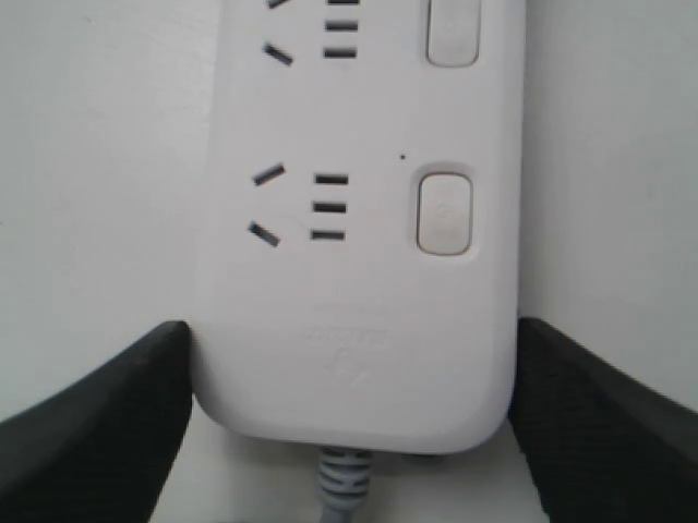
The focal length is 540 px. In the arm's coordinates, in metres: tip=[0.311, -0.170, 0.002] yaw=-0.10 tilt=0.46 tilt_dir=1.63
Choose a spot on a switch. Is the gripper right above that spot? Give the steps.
Switch: pixel (454, 19)
Spot straight below the gripper: (354, 380)
Gap right in the image ≈ 0.023 m
Gap up in the image ≈ 0.080 m
Image right, in the arm's axes = (cos(yaw), sin(yaw)) = (cos(-0.10), sin(-0.10)) = (0.995, -0.100)
Image up, in the arm's axes = (-sin(yaw), cos(yaw)) = (0.100, 0.995)
Move = gap right * image right + gap up * image up = 0.023 * (0.995, -0.100) + 0.080 * (0.100, 0.995) = (0.031, 0.077) m
New position = tip + move = (0.311, -0.170) + (0.031, 0.077) = (0.342, -0.093) m
Length of the move = sqrt(0.031^2 + 0.077^2) = 0.083 m
Lined up (within 0.02 m)? 0.083 >= 0.02, so no
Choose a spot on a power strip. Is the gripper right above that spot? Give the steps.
Power strip: pixel (354, 318)
Spot straight below the gripper: (354, 380)
Gap right in the image ≈ 0.002 m
Gap up in the image ≈ 0.014 m
Image right, in the arm's axes = (cos(yaw), sin(yaw)) = (cos(-0.10), sin(-0.10)) = (0.995, -0.100)
Image up, in the arm's axes = (-sin(yaw), cos(yaw)) = (0.100, 0.995)
Move = gap right * image right + gap up * image up = 0.002 * (0.995, -0.100) + 0.014 * (0.100, 0.995) = (0.003, 0.014) m
New position = tip + move = (0.311, -0.170) + (0.003, 0.014) = (0.314, -0.156) m
Length of the move = sqrt(0.003^2 + 0.014^2) = 0.014 m
Lined up (within 0.02 m)? 0.014 < 0.02, so yes
